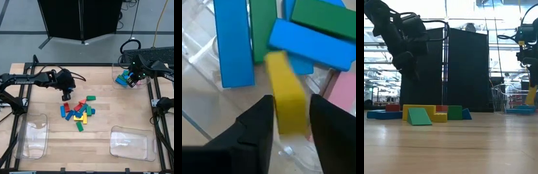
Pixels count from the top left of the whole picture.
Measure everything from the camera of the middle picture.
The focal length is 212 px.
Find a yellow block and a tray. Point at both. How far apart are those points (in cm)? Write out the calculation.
Yellow block: pixel (285, 92), depth ~ 9.7 cm
Tray: pixel (192, 13), depth ~ 20.0 cm
Offset in the image plane ~ 10.4 cm
Depth offset = 20.0 - 9.7 = 10.3 cm
Total distance = sqrt(offset in the image plane**2 + depth offset**2) = sqrt(10.4**2 + 10.3**2) = 14.6 cm
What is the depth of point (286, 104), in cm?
9.1
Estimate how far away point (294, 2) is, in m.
0.189
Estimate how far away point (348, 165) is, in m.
0.065
